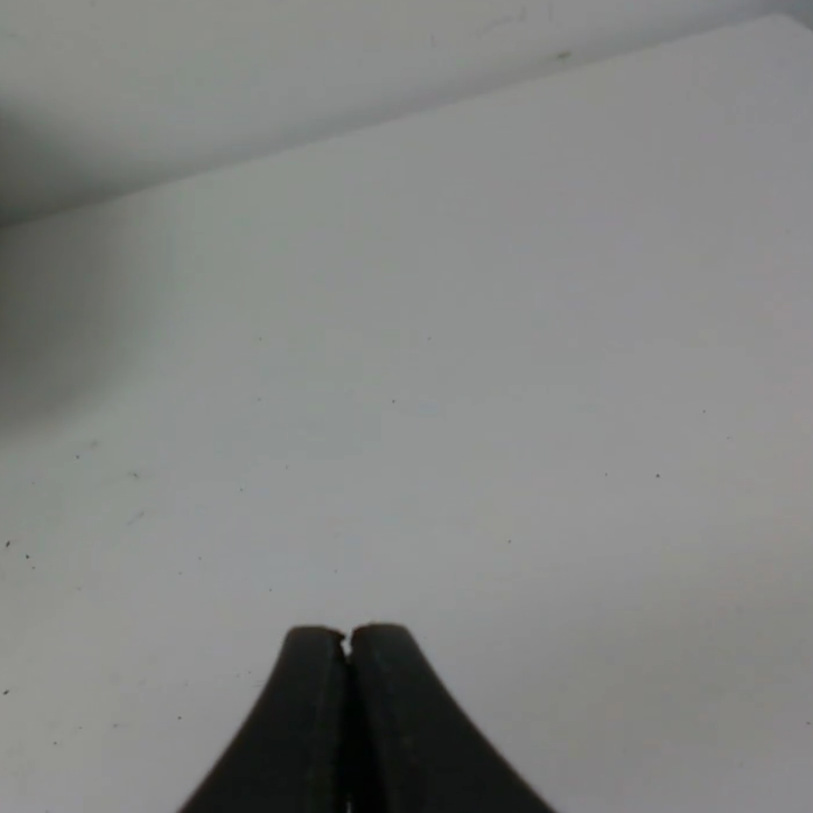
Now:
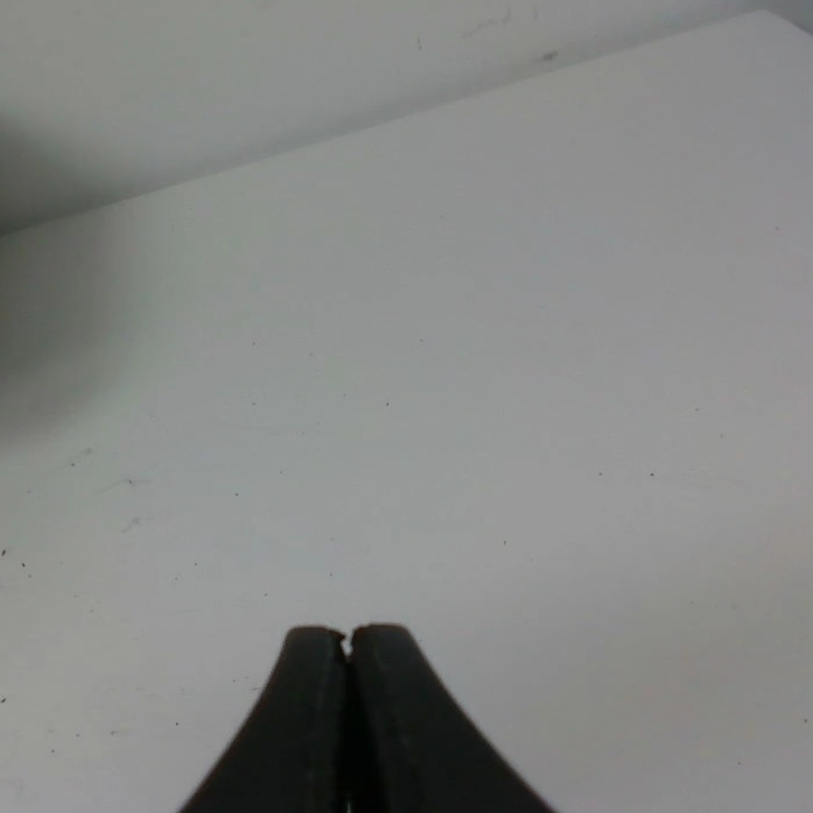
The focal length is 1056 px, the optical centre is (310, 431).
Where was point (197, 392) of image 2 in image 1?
[204, 387]
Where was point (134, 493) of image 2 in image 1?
[139, 487]
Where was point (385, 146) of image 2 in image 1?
[396, 142]
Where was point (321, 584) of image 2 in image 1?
[325, 582]
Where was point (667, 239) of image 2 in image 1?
[679, 241]
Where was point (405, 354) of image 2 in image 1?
[413, 351]
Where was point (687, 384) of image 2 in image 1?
[697, 387]
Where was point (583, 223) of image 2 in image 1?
[594, 223]
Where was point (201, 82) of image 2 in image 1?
[212, 75]
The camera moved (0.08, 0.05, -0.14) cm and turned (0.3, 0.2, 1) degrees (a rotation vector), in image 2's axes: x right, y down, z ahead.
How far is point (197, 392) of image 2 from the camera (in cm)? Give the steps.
Same point in image 1: (204, 387)
Lens distortion: small
Without the rotation = (204, 387) rotated by (-0.3, -0.2, -1) degrees = (200, 394)
Shift in x = 200 - 197 = 3 px, too small to triangulate
Depth ≈ 41.7 cm
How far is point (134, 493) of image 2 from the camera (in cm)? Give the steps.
Same point in image 1: (139, 487)
Lens distortion: small
Without the rotation = (139, 487) rotated by (-0.3, -0.2, -1) degrees = (136, 496)
Shift in y = 496 - 493 = 3 px, too small to triangulate
Depth ≈ 37.9 cm
